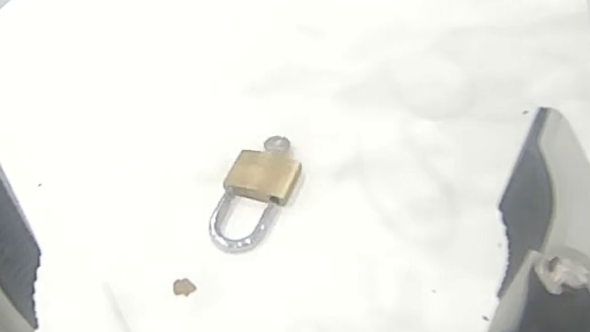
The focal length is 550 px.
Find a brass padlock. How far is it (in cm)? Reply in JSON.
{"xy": [267, 178], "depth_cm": 36.9}
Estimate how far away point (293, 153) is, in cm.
39.3
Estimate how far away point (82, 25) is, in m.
0.559
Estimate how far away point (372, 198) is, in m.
0.355
